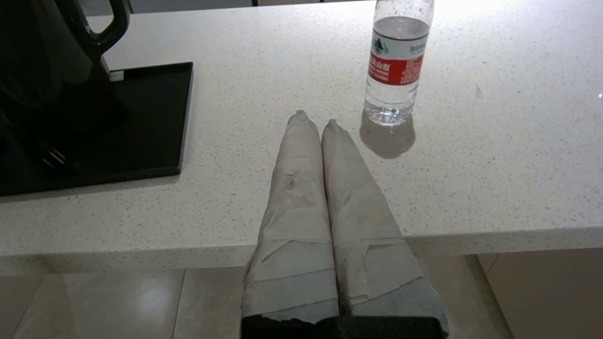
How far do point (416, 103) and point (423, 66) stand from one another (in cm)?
9.7

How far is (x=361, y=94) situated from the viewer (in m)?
0.516

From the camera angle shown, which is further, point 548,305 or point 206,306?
point 206,306

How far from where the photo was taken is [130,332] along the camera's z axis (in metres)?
1.054

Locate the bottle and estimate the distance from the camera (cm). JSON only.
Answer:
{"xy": [398, 51], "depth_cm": 40.0}

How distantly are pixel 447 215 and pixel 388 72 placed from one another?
16.8 cm

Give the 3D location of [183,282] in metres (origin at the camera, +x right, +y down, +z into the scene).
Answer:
(-0.370, 0.354, 1.146)

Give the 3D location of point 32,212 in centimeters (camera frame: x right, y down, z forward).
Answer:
(-28.9, 4.6, 38.5)

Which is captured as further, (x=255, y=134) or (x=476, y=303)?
(x=476, y=303)

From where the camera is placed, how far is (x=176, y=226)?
36.7 centimetres

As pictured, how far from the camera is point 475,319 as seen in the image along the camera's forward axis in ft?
3.386

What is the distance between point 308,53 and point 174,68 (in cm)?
21.6

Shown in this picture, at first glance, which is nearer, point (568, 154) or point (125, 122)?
point (568, 154)

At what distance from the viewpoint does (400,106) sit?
445 mm

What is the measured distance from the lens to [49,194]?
40.3cm

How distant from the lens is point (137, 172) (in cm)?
40.8

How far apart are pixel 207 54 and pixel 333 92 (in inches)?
9.39

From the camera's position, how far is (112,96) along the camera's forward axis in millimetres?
488
